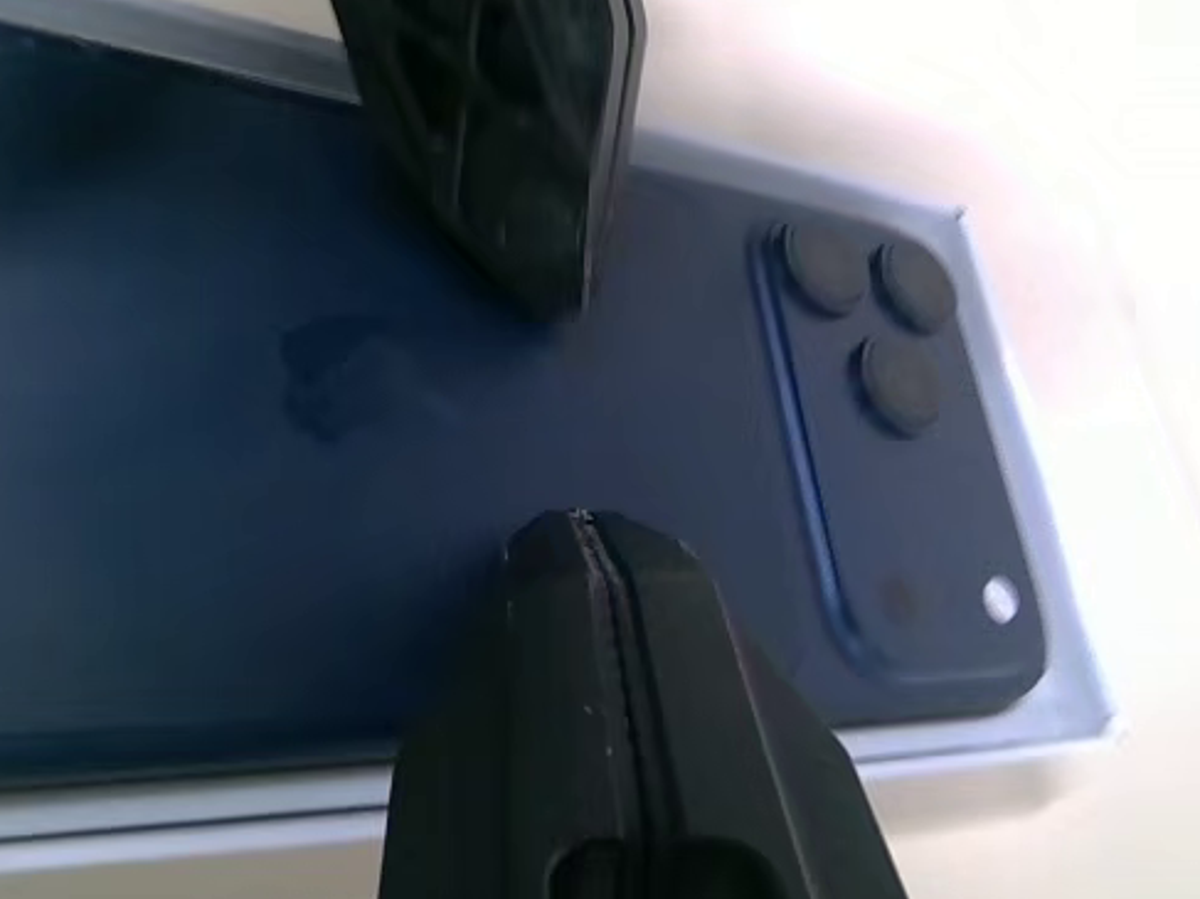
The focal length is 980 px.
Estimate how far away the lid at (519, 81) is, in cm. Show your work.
Real size: about 2.8 cm
Edge pixels: (372, 117), (641, 53)
Apparent size = sqrt((641 - 372)^2 + (117 - 53)^2) = 277 px
Distance from the camera = focal length * real size / apparent size = 980 * 2.8 / 277 = 9.9 cm
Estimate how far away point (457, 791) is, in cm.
6.1
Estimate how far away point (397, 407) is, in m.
0.098
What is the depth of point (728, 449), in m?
0.117
